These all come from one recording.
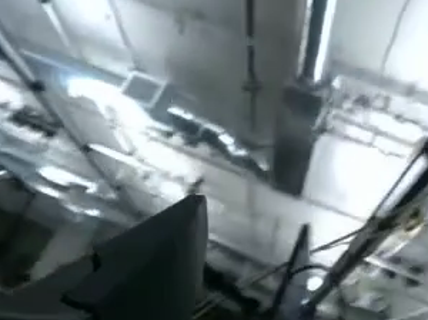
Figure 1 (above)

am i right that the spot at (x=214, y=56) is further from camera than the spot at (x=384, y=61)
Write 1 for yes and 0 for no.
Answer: 1
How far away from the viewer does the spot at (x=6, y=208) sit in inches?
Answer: 134 inches
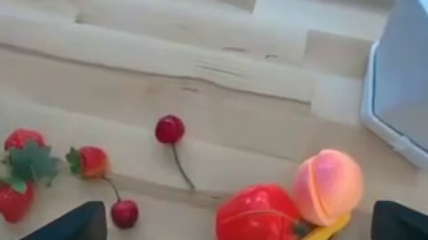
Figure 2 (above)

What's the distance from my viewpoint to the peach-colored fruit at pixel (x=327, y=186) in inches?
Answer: 13 inches
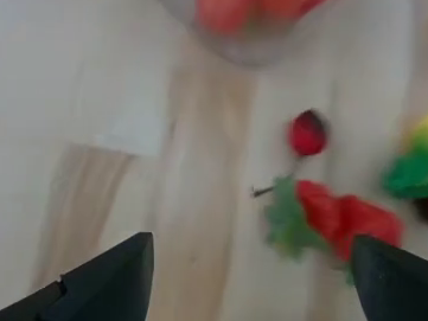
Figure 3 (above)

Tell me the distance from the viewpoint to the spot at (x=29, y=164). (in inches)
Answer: 7 inches
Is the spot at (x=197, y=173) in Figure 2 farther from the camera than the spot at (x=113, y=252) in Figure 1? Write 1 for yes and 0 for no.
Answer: 1
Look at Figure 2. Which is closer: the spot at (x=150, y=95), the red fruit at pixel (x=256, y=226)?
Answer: the red fruit at pixel (x=256, y=226)
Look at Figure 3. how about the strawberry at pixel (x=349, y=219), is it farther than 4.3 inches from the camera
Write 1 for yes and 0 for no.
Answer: 1
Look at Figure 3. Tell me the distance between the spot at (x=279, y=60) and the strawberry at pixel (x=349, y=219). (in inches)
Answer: 4 inches
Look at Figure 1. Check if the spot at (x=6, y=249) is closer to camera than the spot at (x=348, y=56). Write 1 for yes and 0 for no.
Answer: 0
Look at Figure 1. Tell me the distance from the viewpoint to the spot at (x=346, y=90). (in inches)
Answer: 32 inches
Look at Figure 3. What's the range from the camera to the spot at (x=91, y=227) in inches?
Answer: 7 inches
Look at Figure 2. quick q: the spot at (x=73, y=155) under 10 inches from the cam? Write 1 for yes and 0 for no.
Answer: 0
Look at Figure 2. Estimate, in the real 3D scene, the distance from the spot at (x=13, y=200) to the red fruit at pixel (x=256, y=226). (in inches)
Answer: 7 inches
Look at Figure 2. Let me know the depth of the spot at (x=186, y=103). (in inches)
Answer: 15 inches
